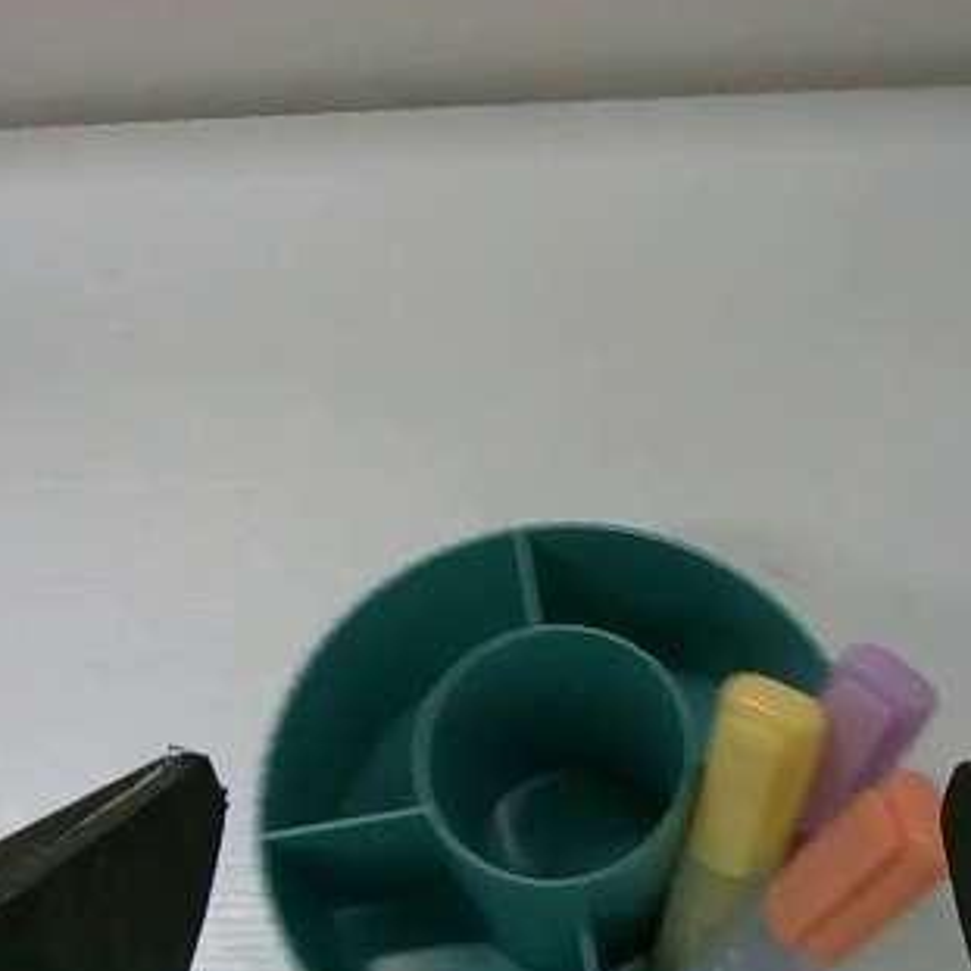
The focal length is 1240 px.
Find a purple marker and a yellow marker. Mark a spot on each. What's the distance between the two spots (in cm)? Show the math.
Purple marker: pixel (878, 704), depth ≈ 26.3 cm
Yellow marker: pixel (766, 735), depth ≈ 25.8 cm
Gap in the image plane ≈ 2.6 cm
Depth gap = 26.3 - 25.8 = 0.5 cm
Distance = √(gap in the image plane² + depth gap²) = √(2.6² + 0.5²) = 2.6 cm
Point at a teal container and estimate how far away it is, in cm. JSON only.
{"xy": [482, 766], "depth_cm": 32.6}
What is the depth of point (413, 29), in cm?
51.2
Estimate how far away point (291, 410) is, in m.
0.466
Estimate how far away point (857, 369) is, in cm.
46.3
